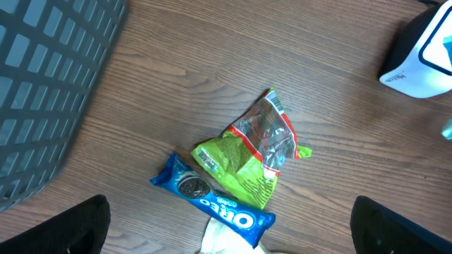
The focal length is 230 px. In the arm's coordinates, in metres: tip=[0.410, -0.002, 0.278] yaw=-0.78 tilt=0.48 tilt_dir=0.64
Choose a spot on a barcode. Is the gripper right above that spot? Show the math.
Barcode: at (272, 97)
Going straight down, the gripper lands at: (212, 153)
Offset right in the image ≈ 0.092 m
Offset up in the image ≈ 0.086 m
Image right, in the arm's axes = (cos(yaw), sin(yaw)) = (cos(-0.78), sin(-0.78)) = (0.711, -0.703)
Image up, in the arm's axes = (-sin(yaw), cos(yaw)) = (0.703, 0.711)
Move = offset right × image right + offset up × image up = 0.092 × (0.711, -0.703) + 0.086 × (0.703, 0.711) = (0.126, -0.004) m
Target = tip + move = (0.410, -0.002) + (0.126, -0.004) = (0.536, -0.006) m
Length of the move = √(0.126² + (-0.004)²) = 0.126 m
Lined up (within 0.02 m)? 0.126 ≥ 0.02, so no
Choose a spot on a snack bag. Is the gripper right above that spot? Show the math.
Snack bag: at (242, 157)
Going straight down, the gripper lands at: (212, 153)
Offset right in the image ≈ 0.045 m
Offset up in the image ≈ -0.006 m
Image right, in the arm's axes = (cos(yaw), sin(yaw)) = (cos(-0.78), sin(-0.78)) = (0.711, -0.703)
Image up, in the arm's axes = (-sin(yaw), cos(yaw)) = (0.703, 0.711)
Move = offset right × image right + offset up × image up = 0.045 × (0.711, -0.703) + (-0.006) × (0.703, 0.711) = (0.028, -0.036) m
Target = tip + move = (0.410, -0.002) + (0.028, -0.036) = (0.438, -0.038) m
Length of the move = √(0.028² + (-0.036)²) = 0.046 m
Lined up (within 0.02 m)? 0.046 ≥ 0.02, so no
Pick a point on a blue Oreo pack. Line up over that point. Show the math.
Blue Oreo pack: at (248, 221)
Going straight down, the gripper lands at: (212, 153)
Offset right in the image ≈ 0.055 m
Offset up in the image ≈ -0.101 m
Image right, in the arm's axes = (cos(yaw), sin(yaw)) = (cos(-0.78), sin(-0.78)) = (0.711, -0.703)
Image up, in the arm's axes = (-sin(yaw), cos(yaw)) = (0.703, 0.711)
Move = offset right × image right + offset up × image up = 0.055 × (0.711, -0.703) + (-0.101) × (0.703, 0.711) = (-0.032, -0.110) m
Target = tip + move = (0.410, -0.002) + (-0.032, -0.110) = (0.378, -0.112) m
Length of the move = √((-0.032)² + (-0.110)²) = 0.115 m
Lined up already (within 0.02 m)? 0.115 ≥ 0.02, so no
